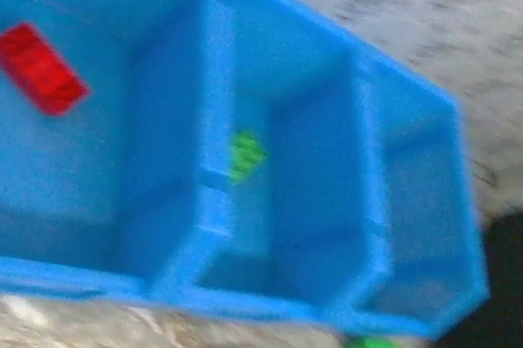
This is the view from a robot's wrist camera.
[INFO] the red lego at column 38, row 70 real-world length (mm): 63
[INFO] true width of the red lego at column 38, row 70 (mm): 35
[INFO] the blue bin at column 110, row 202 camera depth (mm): 378
